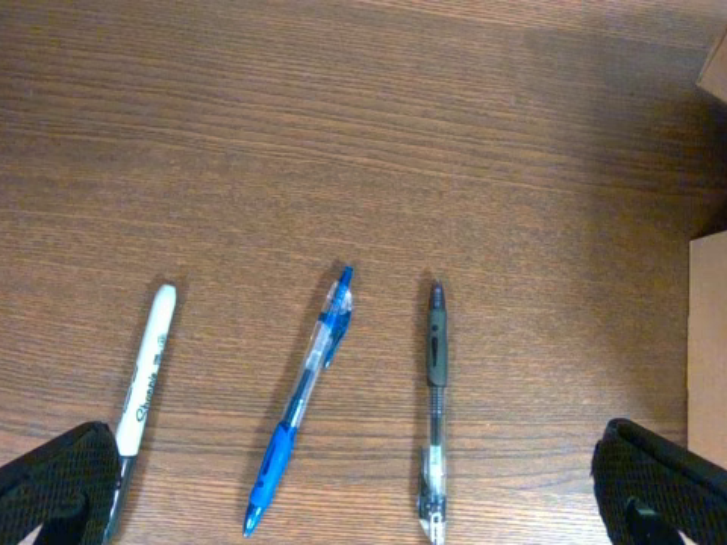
Q: Cutting the print down the middle and keeping only the left piece, would you still have most of the white marker at (143, 386)?
[A] yes
[B] no
A: [A] yes
Q: Would the left arm have the shorter reach to the white marker at (143, 386), if arms stood at the photo's left and right edges?
[A] yes
[B] no
A: [A] yes
